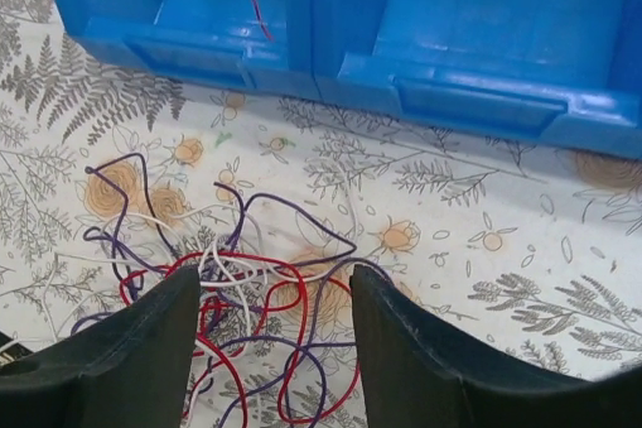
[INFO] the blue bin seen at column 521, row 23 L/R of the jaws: right
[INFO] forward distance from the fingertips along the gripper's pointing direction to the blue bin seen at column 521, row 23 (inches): 7.0
